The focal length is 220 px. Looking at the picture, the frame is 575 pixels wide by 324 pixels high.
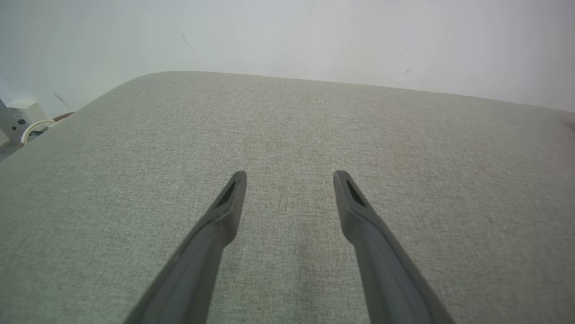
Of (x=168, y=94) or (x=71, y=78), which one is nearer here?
(x=168, y=94)

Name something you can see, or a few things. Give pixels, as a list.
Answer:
- pale box (20,112)

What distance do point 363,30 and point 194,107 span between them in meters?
0.44

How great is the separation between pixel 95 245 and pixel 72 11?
67.5 centimetres

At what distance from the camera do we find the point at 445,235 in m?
0.16

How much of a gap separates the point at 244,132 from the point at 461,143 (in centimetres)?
25.2

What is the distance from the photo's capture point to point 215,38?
1.751 feet

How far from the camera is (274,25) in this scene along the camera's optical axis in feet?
1.68

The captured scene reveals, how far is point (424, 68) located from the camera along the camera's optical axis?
1.803ft

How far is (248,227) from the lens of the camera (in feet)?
0.53

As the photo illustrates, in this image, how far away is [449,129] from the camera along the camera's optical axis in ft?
0.89

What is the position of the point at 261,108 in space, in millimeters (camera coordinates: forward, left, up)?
(287, 32, 63)

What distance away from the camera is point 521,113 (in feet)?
1.18

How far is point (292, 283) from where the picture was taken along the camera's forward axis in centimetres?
13.8

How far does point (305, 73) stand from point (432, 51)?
0.32 m

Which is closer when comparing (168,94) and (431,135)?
(431,135)

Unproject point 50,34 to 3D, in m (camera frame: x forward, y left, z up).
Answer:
(0.529, 0.614, 0.321)

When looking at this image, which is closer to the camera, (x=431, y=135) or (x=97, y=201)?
(x=97, y=201)
